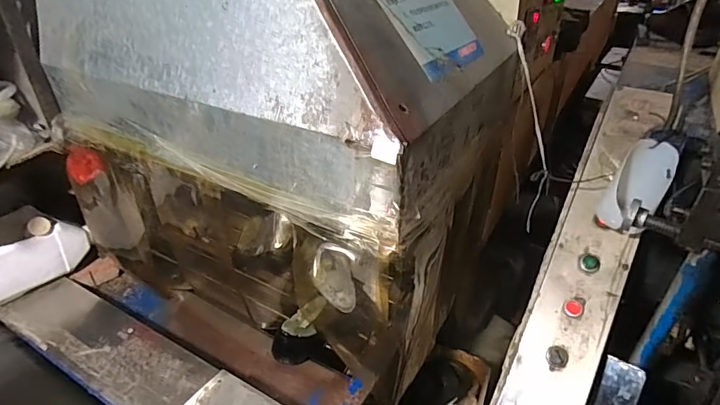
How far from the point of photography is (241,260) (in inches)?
33.62

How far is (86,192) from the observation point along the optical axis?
90.4cm

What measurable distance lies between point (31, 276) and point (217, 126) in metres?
0.587

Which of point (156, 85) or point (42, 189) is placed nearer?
point (156, 85)

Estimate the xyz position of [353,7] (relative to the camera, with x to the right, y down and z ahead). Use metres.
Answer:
(-0.008, -0.232, 0.517)

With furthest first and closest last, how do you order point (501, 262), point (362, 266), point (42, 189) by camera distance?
point (501, 262)
point (42, 189)
point (362, 266)

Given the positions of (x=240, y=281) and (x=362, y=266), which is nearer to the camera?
(x=362, y=266)

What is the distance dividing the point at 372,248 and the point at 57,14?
0.654 metres

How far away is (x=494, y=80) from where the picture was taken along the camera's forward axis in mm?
725

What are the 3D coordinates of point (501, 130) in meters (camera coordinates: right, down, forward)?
(0.285, -0.145, 0.880)

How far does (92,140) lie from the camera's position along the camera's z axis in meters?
0.811

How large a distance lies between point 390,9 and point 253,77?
0.652 feet

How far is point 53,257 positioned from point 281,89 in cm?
69.9

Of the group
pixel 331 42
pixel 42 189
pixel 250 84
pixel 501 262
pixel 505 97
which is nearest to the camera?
pixel 331 42

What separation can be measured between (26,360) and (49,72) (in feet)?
1.662

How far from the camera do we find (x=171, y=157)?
713mm

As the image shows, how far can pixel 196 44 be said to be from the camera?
1.963ft

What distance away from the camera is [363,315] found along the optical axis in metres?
0.665

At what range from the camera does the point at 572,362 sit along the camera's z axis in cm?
76.0

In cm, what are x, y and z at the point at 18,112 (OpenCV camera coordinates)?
(-70.5, -18.6, 89.9)

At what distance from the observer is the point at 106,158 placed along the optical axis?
826 millimetres

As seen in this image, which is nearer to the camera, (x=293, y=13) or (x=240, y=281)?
(x=293, y=13)

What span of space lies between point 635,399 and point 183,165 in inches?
33.49
